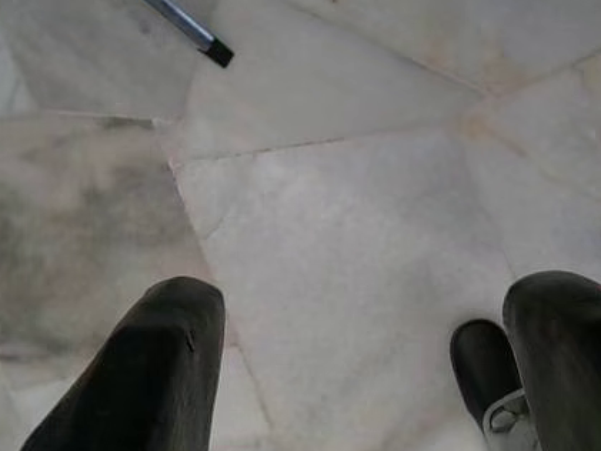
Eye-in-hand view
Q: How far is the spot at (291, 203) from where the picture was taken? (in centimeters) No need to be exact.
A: 67
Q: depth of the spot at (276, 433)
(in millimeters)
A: 656
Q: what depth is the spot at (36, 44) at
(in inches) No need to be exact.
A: 30
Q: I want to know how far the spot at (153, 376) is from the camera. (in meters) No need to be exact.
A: 0.07
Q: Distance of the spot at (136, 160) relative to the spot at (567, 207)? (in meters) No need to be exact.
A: 0.50
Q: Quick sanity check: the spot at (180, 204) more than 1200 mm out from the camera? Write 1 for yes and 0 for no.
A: 0
